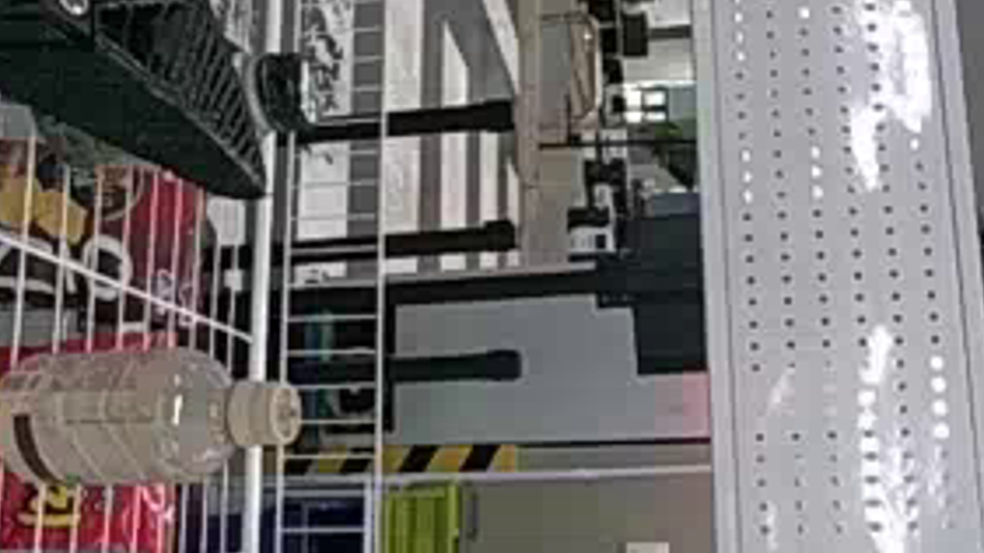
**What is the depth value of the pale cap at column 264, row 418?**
About 342 millimeters.

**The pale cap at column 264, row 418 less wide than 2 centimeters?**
No.

